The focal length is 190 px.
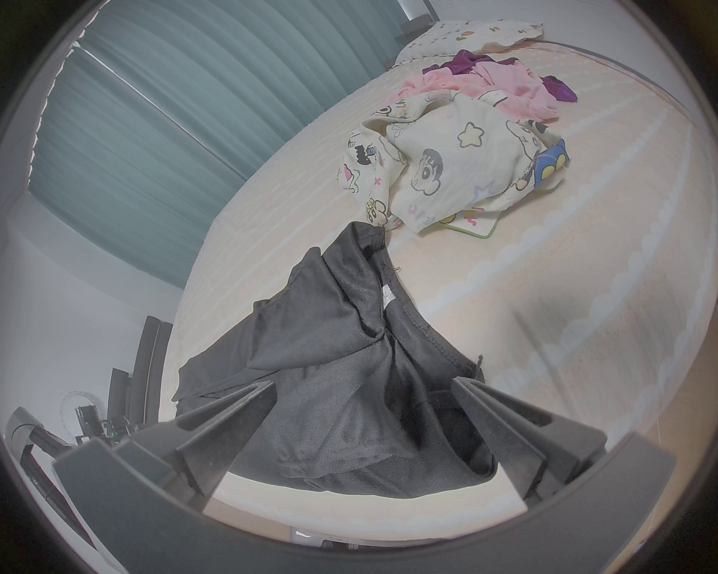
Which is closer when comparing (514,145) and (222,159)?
(514,145)

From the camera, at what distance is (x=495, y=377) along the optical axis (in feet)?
0.335

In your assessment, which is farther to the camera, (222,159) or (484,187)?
(222,159)

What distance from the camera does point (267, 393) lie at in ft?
0.273

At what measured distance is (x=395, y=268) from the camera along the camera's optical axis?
7.00 inches

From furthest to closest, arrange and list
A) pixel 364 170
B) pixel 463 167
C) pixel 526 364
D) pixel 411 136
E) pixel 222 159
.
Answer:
pixel 222 159 → pixel 364 170 → pixel 411 136 → pixel 463 167 → pixel 526 364

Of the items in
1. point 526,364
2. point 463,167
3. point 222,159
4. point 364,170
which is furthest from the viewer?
point 222,159

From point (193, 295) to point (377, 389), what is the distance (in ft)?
2.628

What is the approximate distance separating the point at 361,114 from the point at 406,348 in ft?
2.107

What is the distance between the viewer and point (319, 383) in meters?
0.153

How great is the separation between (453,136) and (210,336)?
0.516 m

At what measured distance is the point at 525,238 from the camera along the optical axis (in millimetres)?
124

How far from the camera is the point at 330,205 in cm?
29.4

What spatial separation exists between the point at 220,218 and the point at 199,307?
0.765 metres

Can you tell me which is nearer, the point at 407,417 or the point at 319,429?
the point at 407,417

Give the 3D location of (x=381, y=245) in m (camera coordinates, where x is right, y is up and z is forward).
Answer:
(0.022, 0.042, 0.189)

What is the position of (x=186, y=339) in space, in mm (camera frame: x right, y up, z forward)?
(-530, -159, 464)

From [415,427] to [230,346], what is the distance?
283 mm

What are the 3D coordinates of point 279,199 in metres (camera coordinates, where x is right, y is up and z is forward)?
(-0.204, 0.225, 0.450)

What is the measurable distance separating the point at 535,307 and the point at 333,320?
16.0 cm

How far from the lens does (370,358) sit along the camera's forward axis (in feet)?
0.467

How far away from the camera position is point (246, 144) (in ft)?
3.573

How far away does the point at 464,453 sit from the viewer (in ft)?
0.262
